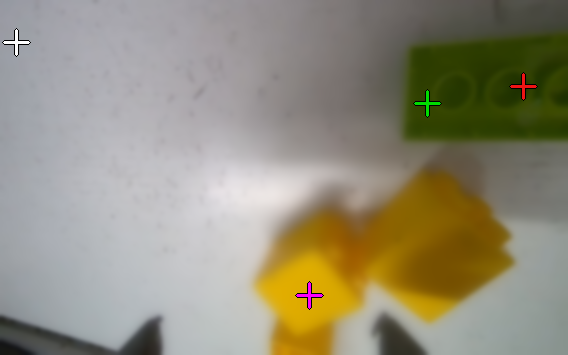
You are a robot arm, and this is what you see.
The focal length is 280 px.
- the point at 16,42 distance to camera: 15.5 cm
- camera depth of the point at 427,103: 10.5 cm
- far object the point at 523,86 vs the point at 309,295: The point at 309,295
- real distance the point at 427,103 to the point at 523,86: 2.8 cm
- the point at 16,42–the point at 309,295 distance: 20.8 cm
